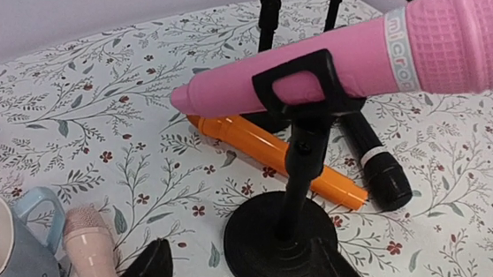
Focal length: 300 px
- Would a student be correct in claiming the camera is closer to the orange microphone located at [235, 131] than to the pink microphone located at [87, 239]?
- No
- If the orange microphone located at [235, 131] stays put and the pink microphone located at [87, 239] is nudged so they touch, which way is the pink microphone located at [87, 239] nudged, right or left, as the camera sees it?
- Right
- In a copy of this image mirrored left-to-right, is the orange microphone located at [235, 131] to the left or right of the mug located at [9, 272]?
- Left
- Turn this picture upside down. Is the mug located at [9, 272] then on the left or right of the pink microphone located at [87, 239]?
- Right
